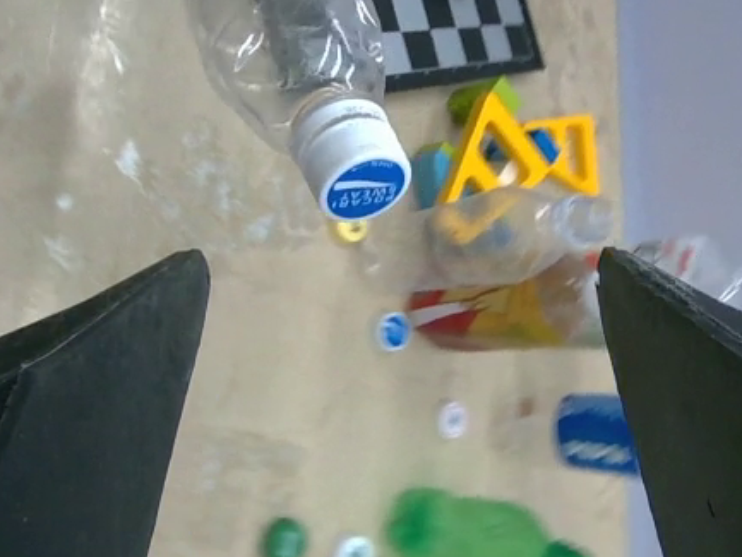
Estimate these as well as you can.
Which direction, right or left as seen in the image, should the white cap at pixel 347,149 be nudged to get it farther from the green bottle at pixel 468,542?
Answer:
left
To narrow the gap between the white cap at pixel 347,149 and the green bottle at pixel 468,542 by nudging only the green bottle at pixel 468,542, which side of the green bottle at pixel 468,542 do you touch, right or left, in the camera's view?
Answer:
right
Adding atmospheric haze in post, where far objects fade toward gray, which of the white cap at pixel 347,149 or the green bottle at pixel 468,542 would fade more toward gray?
Answer:
the green bottle
Which has less clearance from the photo's top edge, the white cap at pixel 347,149 or the green cap at pixel 285,535?
Answer:
the white cap
Starting at the camera, which would the arm touch after the shorter straight move, the white cap at pixel 347,149 or the green bottle at pixel 468,542?
Answer:
the white cap
